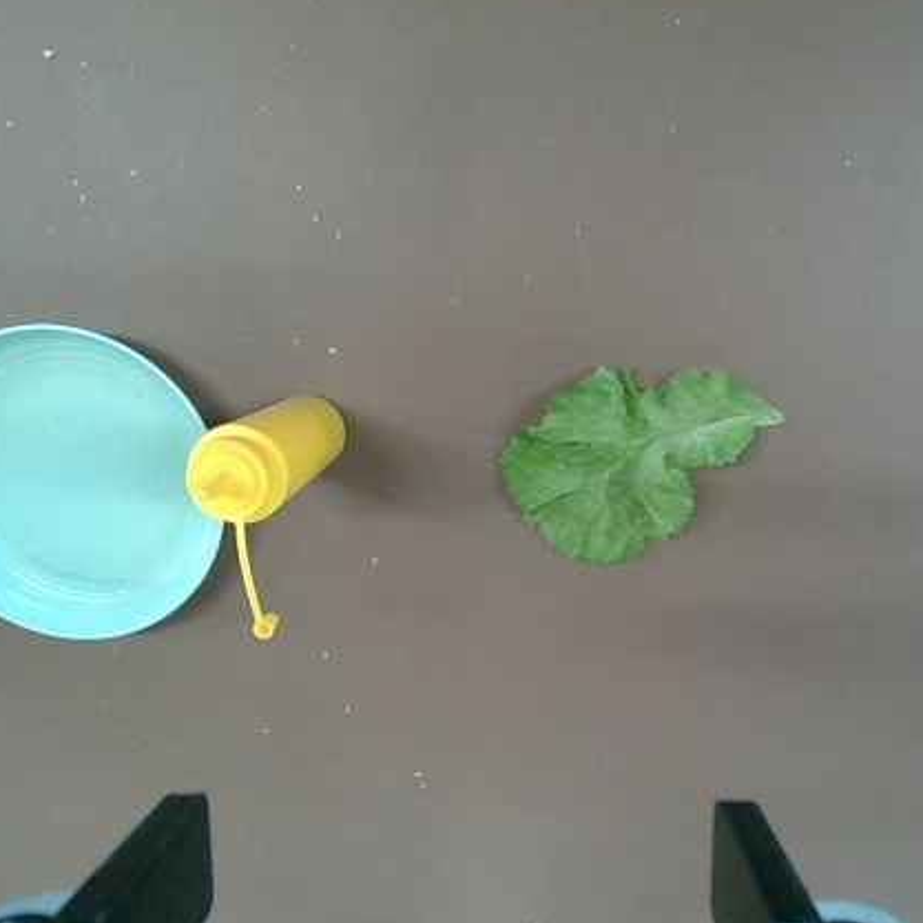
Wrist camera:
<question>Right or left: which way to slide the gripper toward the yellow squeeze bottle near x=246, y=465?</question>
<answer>left</answer>
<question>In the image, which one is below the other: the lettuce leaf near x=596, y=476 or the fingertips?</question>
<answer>the fingertips</answer>
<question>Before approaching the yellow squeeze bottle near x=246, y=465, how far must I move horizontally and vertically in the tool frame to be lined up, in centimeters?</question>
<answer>11.3 left, 5.3 up</answer>
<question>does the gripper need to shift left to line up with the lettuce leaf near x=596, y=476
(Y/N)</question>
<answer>N</answer>
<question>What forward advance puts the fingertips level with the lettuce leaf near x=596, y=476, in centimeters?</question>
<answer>37.5</answer>
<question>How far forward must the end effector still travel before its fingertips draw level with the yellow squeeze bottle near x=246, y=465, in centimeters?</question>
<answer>23.1</answer>
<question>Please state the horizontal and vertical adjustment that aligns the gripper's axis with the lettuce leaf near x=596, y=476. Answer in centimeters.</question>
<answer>5.8 right, 3.6 up</answer>
